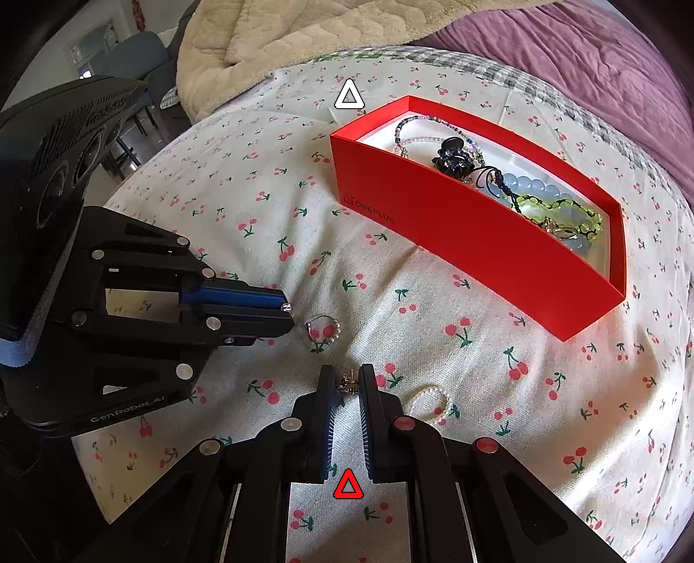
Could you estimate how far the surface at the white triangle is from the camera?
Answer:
Close to 247 mm.
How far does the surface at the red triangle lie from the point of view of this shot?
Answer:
Close to 104 mm.
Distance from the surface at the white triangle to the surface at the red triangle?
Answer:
roughly 365 mm
